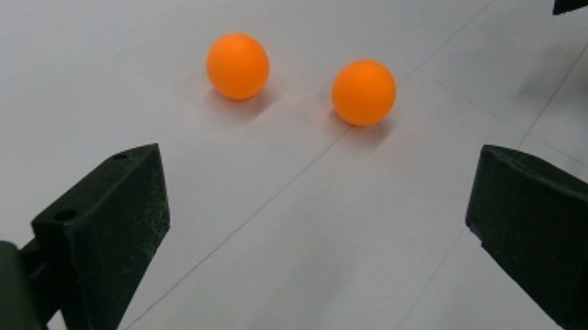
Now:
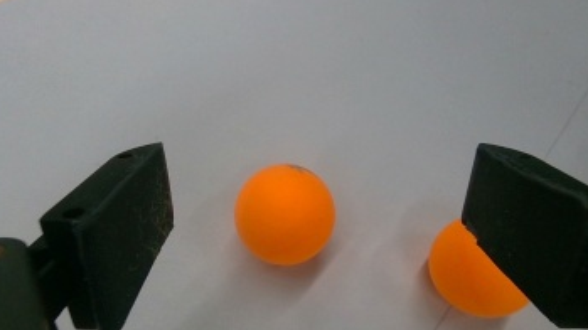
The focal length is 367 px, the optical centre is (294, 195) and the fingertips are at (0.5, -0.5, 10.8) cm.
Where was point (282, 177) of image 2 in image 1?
[234, 41]
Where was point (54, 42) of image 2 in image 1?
out of view
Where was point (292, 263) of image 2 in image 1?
[242, 97]
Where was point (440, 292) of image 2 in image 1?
[340, 115]
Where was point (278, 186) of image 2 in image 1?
[233, 49]
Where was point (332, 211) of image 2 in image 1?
[268, 66]
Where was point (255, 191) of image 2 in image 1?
[218, 52]
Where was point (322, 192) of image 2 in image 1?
[261, 54]
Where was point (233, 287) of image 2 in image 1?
[206, 116]
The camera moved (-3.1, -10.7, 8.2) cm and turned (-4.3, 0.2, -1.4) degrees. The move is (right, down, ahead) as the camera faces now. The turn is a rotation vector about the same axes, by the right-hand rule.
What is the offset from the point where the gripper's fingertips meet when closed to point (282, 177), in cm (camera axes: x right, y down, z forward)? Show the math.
Same point in image 1: (234, 41)
Lens distortion: small
Without the rotation = (234, 41) rotated by (4.3, -0.2, 1.4) degrees = (235, 6)
Parallax in y = 6 − 177 = -171 px
Pixels from centre = 6 − 195 = -189 px
Depth = (focal length × move down − pixels from centre × move ahead) / parallax = (367 × (-10.7) − (-189) × 8.2) / (-171) = (-3926.9 − (-1549.8)) / (-171) = -2377.1 / (-171) = 13.9 cm
Right of the camera = (x − centre x) × depth / focal length = (282 − 294) × 13.9 / 367 = -0.5 cm
Down from the camera = (y − centre y) × depth / focal length = (177 − 195) × 13.9 / 367 = -0.7 cm
From the fingertips = (right, down, depth) − fingertips = (-0.5, -0.7, 13.9) − (0.5, -0.5, 10.8) = (-1.0, -0.2, 3.1) cm
Between the fingers? no
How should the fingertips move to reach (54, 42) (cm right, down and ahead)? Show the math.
Same point in image 1: out of view, so can't triangulate
Depth by eye ≈ 20.4 cm
Right of the camera ≈ -13.5 cm
Down from the camera ≈ -8.6 cm
From the fingertips = (right, down, depth) − fingertips = (-13.5, -8.6, 20.4) − (0.5, -0.5, 10.8) = (-14.0, -8.1, 9.6) cm
Between the fingers? no
